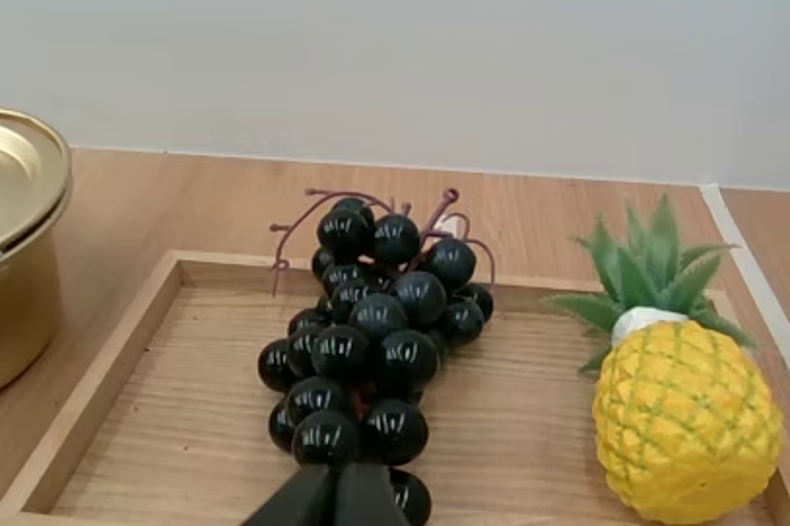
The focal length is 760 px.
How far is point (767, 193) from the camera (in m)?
0.474
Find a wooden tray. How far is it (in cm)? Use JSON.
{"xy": [156, 459], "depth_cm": 27.0}
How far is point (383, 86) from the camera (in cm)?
45.4
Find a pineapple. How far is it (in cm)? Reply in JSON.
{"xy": [686, 414], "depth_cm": 22.4}
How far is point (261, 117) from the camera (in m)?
0.472
